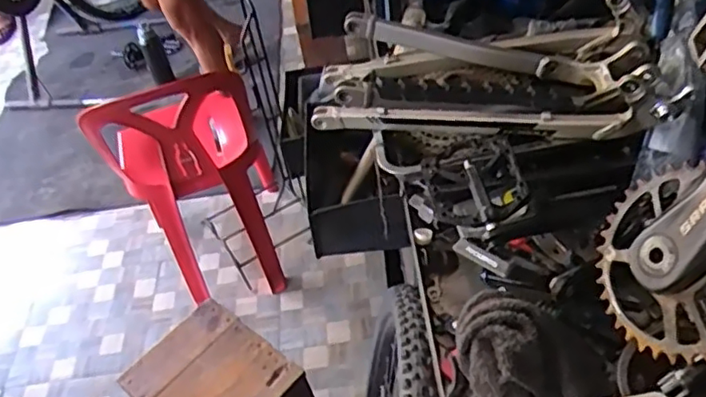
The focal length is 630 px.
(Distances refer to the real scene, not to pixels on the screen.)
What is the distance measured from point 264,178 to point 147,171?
1.865 feet

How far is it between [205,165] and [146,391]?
552 mm

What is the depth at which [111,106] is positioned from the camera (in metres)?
1.297

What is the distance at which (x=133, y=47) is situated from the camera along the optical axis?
102.44 inches

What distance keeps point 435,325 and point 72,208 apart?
6.156 feet

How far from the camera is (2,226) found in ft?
7.273

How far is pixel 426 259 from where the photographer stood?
2.581 feet

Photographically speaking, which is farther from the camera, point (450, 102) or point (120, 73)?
point (120, 73)

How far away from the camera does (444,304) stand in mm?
756

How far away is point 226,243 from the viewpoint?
198.5cm

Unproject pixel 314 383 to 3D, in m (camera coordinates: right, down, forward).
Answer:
(-0.101, 0.488, 1.650)

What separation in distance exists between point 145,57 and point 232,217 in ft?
3.202

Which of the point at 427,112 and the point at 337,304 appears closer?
the point at 427,112

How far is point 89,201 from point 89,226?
0.151m

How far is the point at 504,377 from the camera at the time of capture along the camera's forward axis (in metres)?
0.584

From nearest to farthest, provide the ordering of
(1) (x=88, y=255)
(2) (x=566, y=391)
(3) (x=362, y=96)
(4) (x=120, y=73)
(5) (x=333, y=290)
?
(2) (x=566, y=391) → (3) (x=362, y=96) → (5) (x=333, y=290) → (1) (x=88, y=255) → (4) (x=120, y=73)

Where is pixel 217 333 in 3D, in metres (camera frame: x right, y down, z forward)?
(-0.283, 0.282, 1.306)

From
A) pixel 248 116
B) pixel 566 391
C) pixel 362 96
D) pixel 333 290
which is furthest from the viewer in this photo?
pixel 333 290

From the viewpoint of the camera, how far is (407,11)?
1.081m

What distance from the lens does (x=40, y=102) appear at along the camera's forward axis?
260.7cm

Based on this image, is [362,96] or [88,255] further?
[88,255]

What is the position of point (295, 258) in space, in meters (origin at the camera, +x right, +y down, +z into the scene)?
(-0.181, 0.190, 1.963)

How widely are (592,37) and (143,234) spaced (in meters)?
1.640
